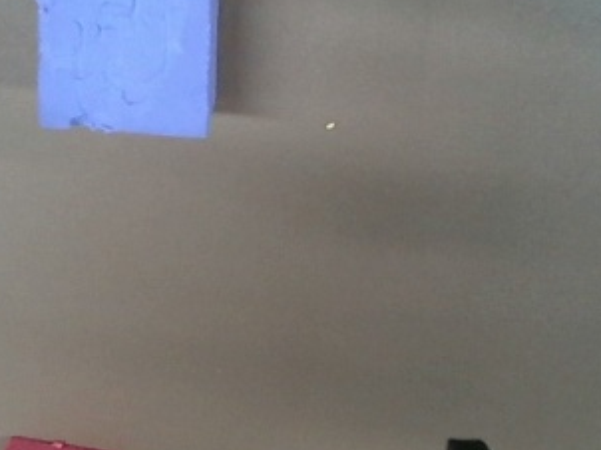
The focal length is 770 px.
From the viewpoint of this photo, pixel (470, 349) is 38.8 cm away.
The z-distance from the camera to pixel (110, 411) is 39.7 cm.
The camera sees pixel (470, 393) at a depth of 39.8 cm.
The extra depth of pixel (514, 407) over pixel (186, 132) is 12.2 cm.
